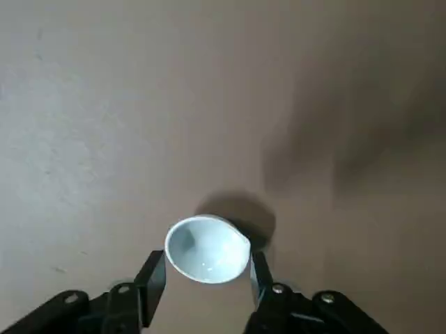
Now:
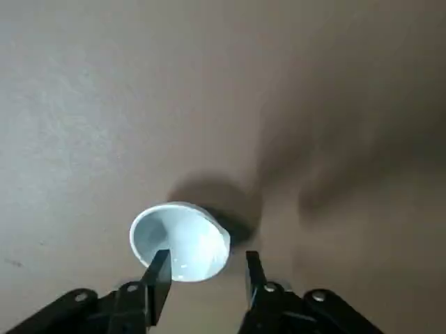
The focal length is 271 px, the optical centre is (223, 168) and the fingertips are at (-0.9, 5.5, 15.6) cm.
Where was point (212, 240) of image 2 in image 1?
[233, 246]
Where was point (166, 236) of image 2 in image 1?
[194, 244]
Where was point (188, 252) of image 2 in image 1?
[213, 257]
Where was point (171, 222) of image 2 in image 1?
[197, 231]
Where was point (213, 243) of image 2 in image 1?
[235, 248]
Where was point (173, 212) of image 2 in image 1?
[199, 223]
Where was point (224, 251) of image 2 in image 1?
[244, 255]
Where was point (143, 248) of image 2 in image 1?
[177, 255]
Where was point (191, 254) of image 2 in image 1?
[216, 259]
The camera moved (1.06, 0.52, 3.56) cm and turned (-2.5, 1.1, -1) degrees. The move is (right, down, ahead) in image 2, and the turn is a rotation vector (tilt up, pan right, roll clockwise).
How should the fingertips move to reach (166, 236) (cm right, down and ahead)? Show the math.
Same point in image 1: (194, 244)
Lens distortion: small
With the camera's turn undone = (194, 244) rotated by (2.5, -1.1, 1) degrees = (188, 231)
Shift in x = 188 - 166 = 22 px
Pixels from centre = 188 - 223 = -35 px
Depth = (focal length × move right - pixels from centre × move ahead) / shift = (271 × 1.06 - (-35) × 3.56) / 22 = (287.26 - (-124.6)) / 22 = 411.86 / 22 = 18.7 cm
Right of the camera = (x - centre x) × depth / focal length = (166 - 223) × 18.7 / 271 = -3.9 cm
Down from the camera = (y - centre y) × depth / focal length = (236 - 168) × 18.7 / 271 = 4.7 cm
From the fingertips = (right, down, depth) - fingertips = (-3.9, 4.7, 18.7) - (-0.9, 5.5, 15.6) = (-3.0, -0.8, 3.1) cm
Would closing now pinch that exact spot? no
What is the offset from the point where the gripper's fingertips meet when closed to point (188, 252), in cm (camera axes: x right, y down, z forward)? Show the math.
Same point in image 1: (213, 257)
Lens distortion: small
With the camera's turn undone = (213, 257) rotated by (2.5, -1.1, 1) degrees = (207, 244)
Shift in x = 207 - 188 = 19 px
Pixels from centre = 207 - 223 = -16 px
Depth = (focal length × move right - pixels from centre × move ahead) / shift = (271 × 1.06 - (-16) × 3.56) / 19 = (287.26 - (-56.96)) / 19 = 344.22 / 19 = 18.1 cm
Right of the camera = (x - centre x) × depth / focal length = (188 - 223) × 18.1 / 271 = -2.3 cm
Down from the camera = (y - centre y) × depth / focal length = (252 - 168) × 18.1 / 271 = 5.6 cm
From the fingertips = (right, down, depth) - fingertips = (-2.3, 5.6, 18.1) - (-0.9, 5.5, 15.6) = (-1.4, 0.1, 2.5) cm
Would closing now pinch that exact spot? no
